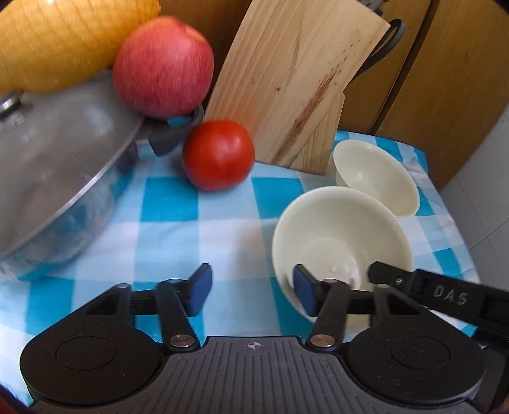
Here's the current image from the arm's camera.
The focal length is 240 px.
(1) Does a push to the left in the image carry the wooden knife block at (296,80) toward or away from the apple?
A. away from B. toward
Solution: B.
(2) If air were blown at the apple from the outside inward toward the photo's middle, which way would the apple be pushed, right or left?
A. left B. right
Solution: B.
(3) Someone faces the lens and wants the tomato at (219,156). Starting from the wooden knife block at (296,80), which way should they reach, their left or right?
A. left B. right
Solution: B.
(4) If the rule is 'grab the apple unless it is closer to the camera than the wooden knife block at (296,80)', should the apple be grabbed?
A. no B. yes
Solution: A.
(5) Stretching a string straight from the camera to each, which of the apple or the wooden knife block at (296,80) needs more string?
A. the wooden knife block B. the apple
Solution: A.
